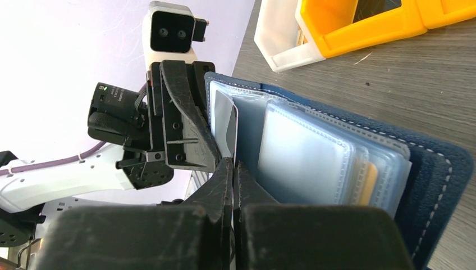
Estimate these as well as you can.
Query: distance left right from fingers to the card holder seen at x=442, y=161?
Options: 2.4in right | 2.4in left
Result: 2.4in right
